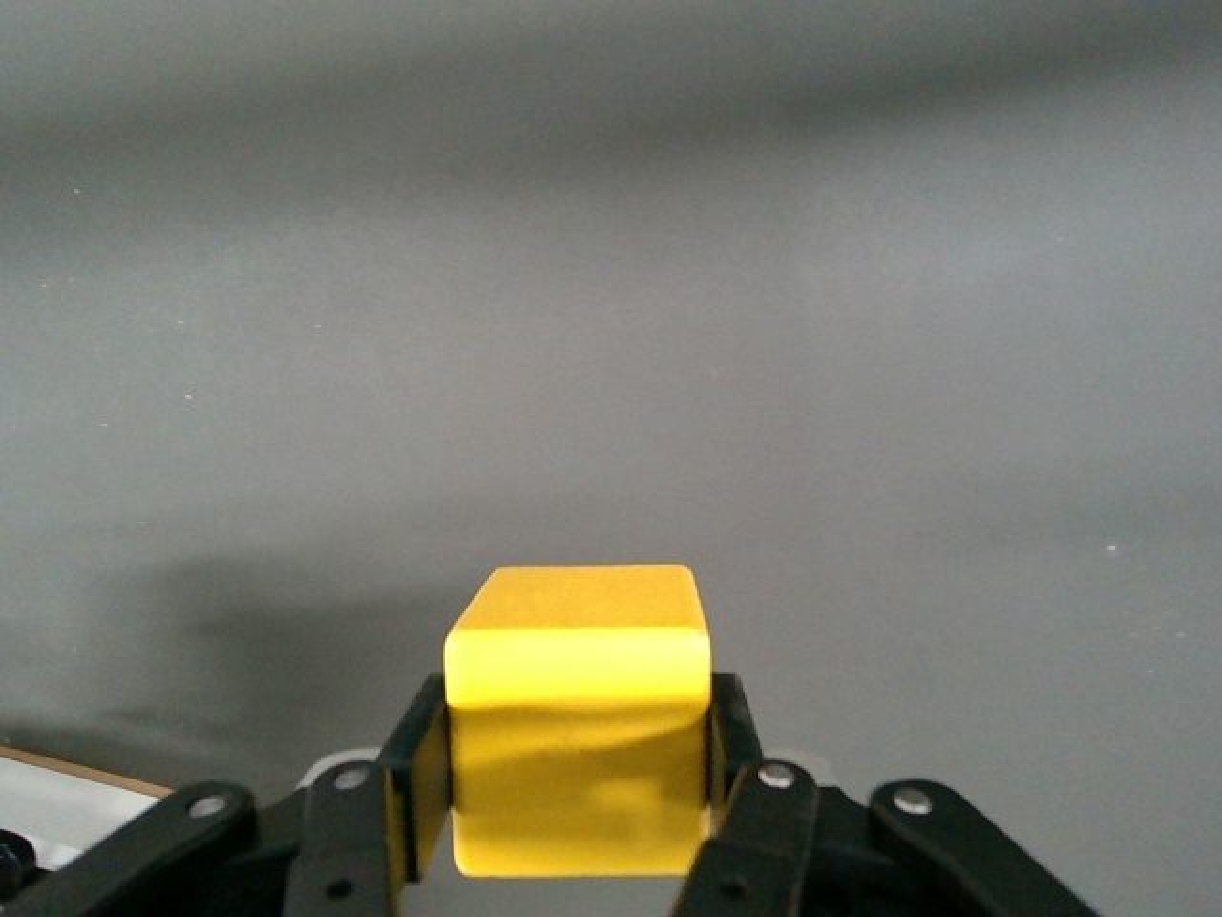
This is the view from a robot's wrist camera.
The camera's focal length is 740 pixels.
How far off is the block from whoever took this picture?
=> About 0.137 m
For my lab report, what is the width of the block?
=> About 0.048 m
